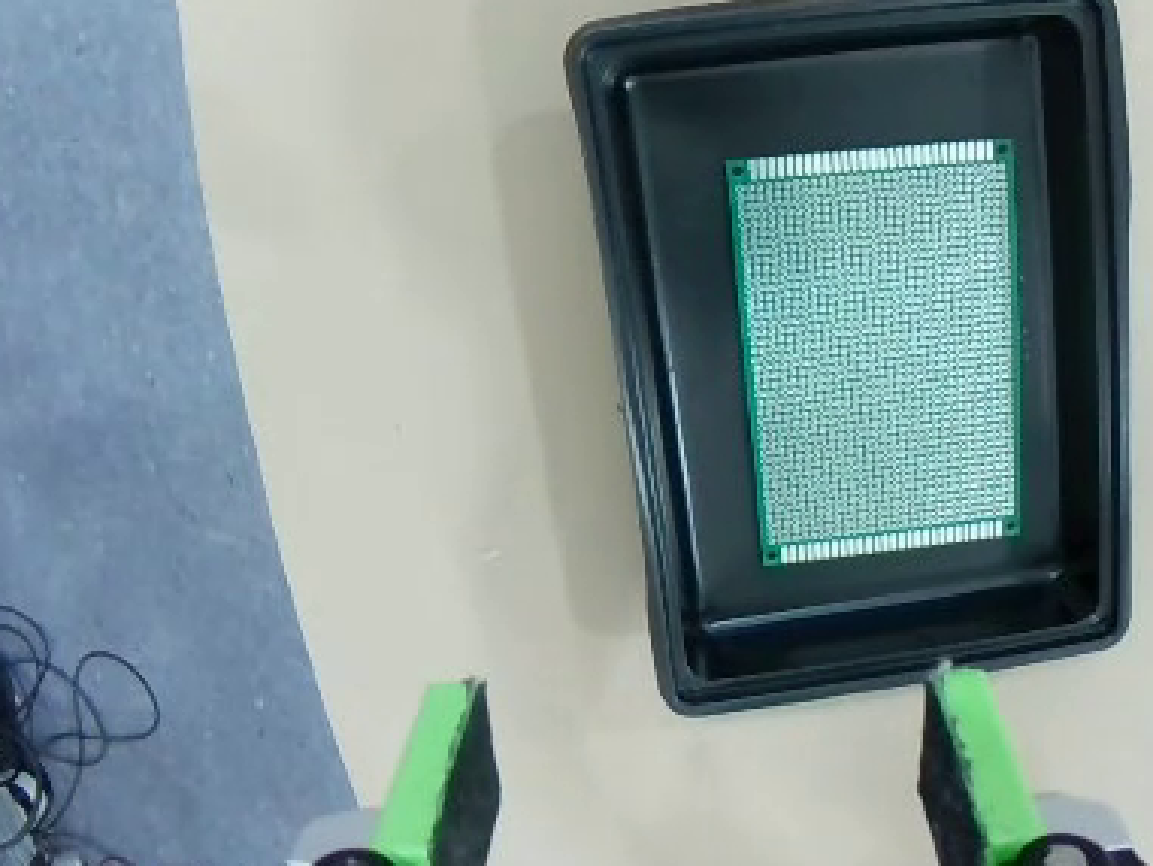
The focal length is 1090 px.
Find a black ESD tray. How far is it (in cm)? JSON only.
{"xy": [691, 89], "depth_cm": 27.8}
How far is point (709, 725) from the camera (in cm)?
34.0
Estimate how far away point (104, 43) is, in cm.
105.2
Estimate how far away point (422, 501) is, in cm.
31.3
